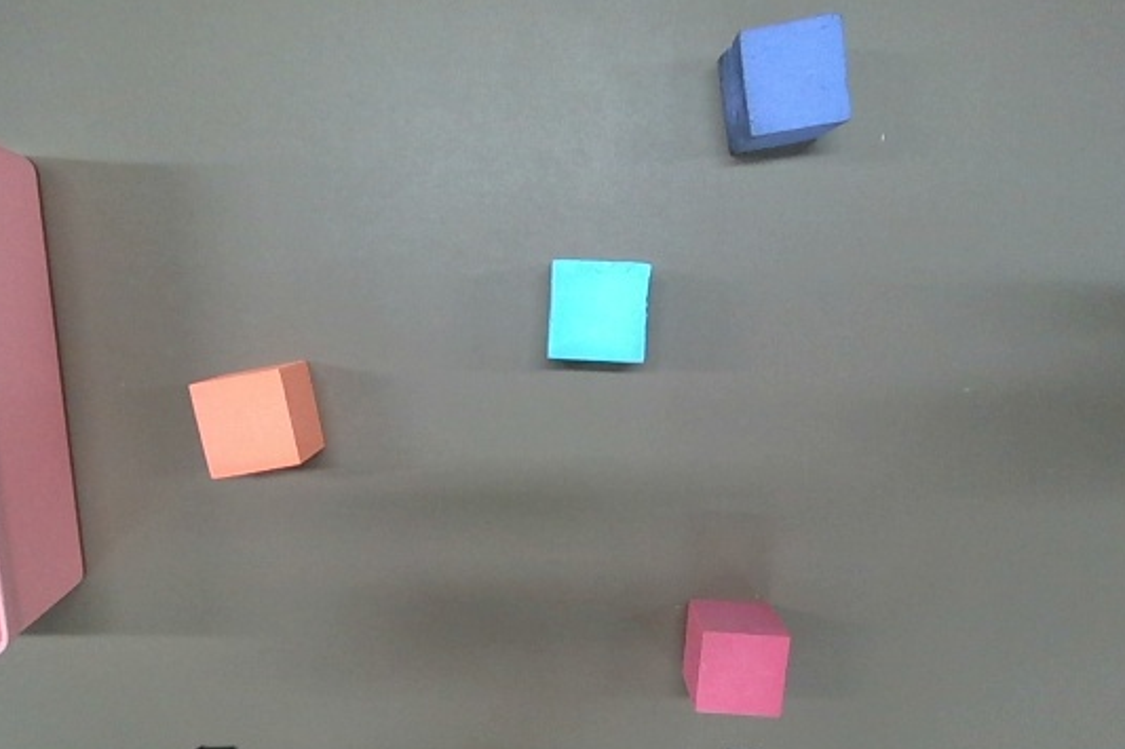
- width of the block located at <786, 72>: 0.072 m
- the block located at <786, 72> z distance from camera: 0.464 m
